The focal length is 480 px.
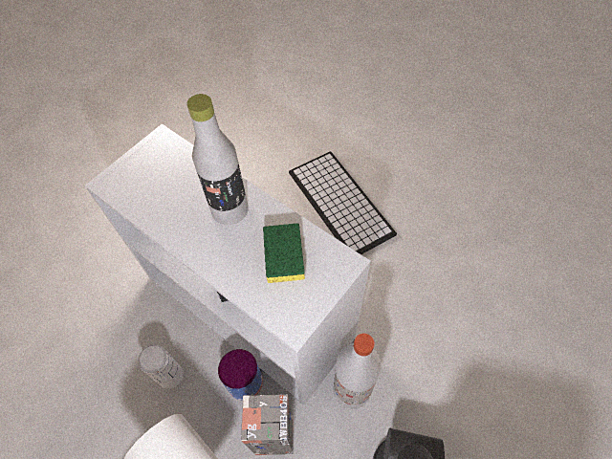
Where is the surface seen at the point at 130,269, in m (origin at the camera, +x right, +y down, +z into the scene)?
(-0.413, 0.094, 1.121)

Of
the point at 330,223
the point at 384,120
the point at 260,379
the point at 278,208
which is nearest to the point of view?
the point at 278,208

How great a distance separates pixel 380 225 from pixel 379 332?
10.35 inches

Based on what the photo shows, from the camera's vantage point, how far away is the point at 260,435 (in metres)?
0.740

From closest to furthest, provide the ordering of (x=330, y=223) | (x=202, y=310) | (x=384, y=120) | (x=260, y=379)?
(x=260, y=379), (x=202, y=310), (x=330, y=223), (x=384, y=120)

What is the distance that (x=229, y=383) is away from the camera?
871 mm

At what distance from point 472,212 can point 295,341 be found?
27.93 inches

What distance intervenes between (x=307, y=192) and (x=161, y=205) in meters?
0.496

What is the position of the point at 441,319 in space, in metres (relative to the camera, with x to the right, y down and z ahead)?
(0.296, 0.198, 1.040)

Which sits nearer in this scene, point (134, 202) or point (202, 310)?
point (134, 202)

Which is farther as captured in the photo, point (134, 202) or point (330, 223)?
point (330, 223)

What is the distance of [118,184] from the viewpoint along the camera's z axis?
801 mm

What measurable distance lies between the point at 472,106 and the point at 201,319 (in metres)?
0.957

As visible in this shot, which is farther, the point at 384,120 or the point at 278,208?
the point at 384,120

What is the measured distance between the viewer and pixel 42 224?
1192mm

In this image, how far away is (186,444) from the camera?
62.8 cm

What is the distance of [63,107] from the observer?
4.605 feet

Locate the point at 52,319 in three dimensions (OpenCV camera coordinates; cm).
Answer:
(-56.5, 20.1, 106.0)

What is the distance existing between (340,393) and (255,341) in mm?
192

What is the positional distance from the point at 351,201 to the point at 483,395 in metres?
0.525

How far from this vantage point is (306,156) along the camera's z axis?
128.7 cm

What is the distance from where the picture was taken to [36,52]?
1537 mm

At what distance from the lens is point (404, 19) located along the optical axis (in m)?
1.582
